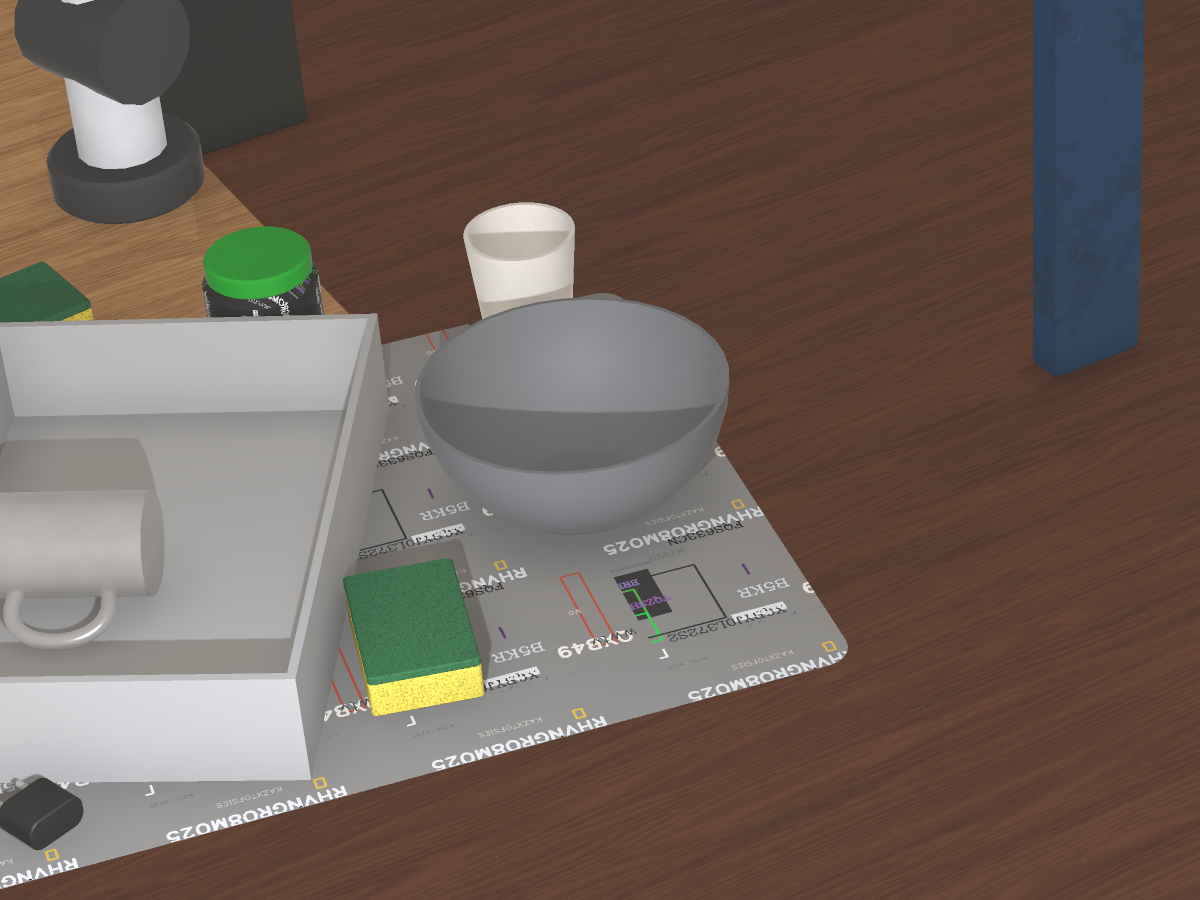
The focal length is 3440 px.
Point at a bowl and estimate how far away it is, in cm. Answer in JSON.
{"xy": [574, 411], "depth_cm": 224.6}
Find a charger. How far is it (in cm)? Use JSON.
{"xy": [40, 813], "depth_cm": 194.9}
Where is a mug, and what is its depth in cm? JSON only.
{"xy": [78, 554], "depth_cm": 209.4}
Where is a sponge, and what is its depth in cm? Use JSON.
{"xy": [413, 637], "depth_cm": 204.2}
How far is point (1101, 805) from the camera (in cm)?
317.4
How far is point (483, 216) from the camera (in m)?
2.28
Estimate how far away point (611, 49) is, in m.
4.44
